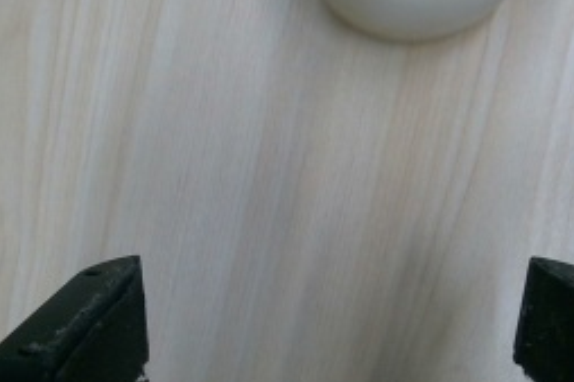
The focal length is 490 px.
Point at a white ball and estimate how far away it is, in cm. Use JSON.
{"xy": [407, 10], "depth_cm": 12.7}
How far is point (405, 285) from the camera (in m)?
0.150
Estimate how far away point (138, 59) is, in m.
0.164
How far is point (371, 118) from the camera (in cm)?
15.1
